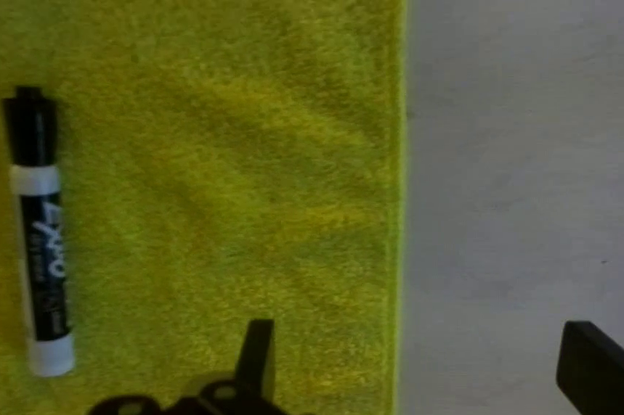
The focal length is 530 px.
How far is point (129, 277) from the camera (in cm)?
23.8
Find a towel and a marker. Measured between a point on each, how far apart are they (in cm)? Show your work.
Towel: pixel (230, 102), depth: about 20.2 cm
Marker: pixel (30, 114), depth: about 20.3 cm
Offset in the image plane: about 7.7 cm
Depth offset = 20.3 - 20.2 = 0.1 cm
Total distance = sqrt(offset in the image plane^2 + depth offset^2) = sqrt(7.7^2 + 0.1^2) = 7.7 cm
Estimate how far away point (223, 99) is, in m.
0.201
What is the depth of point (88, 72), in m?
0.203
